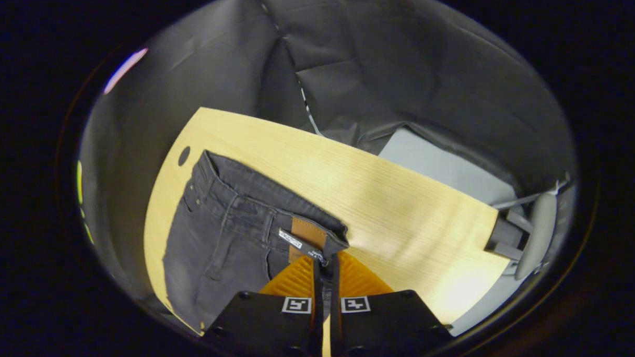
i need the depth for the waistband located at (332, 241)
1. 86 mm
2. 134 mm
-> 2
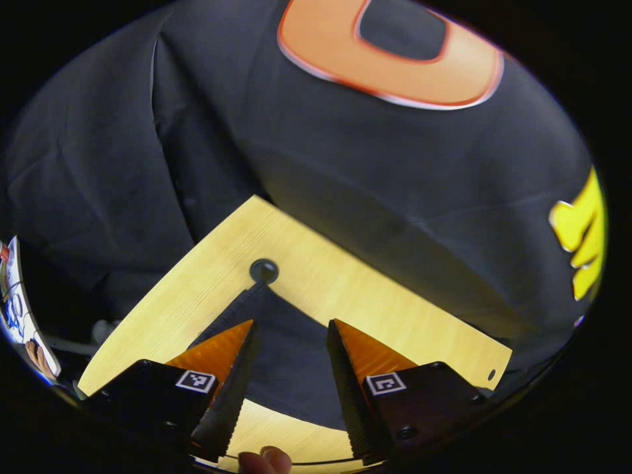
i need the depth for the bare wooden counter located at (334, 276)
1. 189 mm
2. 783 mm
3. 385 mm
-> 3
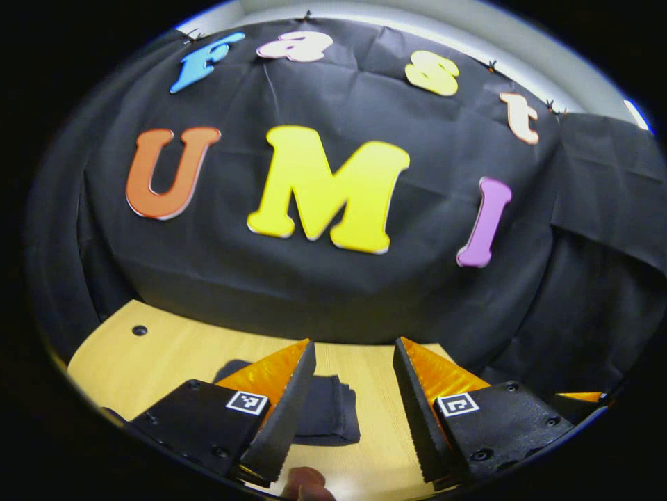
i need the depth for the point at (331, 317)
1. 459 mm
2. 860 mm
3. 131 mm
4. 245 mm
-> 1
